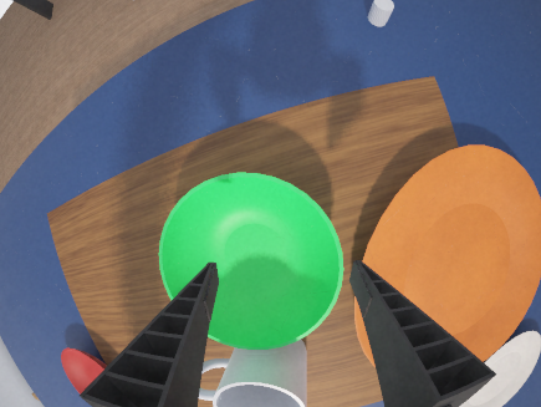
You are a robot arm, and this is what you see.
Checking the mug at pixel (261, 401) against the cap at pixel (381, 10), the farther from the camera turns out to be the mug.
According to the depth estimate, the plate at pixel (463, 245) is 0.189 metres from the camera.
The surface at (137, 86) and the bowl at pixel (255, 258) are 0.215 metres apart.
